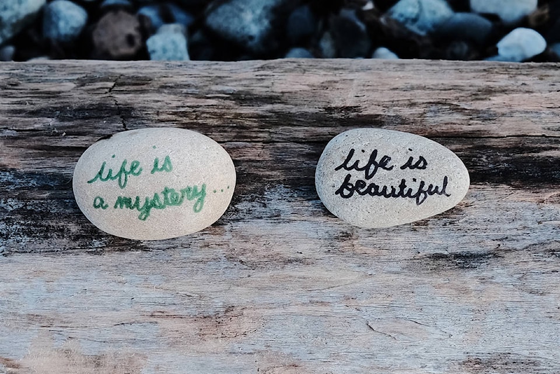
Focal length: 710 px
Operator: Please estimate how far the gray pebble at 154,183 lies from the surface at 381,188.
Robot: Around 91 millimeters.
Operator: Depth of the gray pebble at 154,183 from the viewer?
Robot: That's 280 millimeters.
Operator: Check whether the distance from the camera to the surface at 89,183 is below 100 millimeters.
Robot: No.
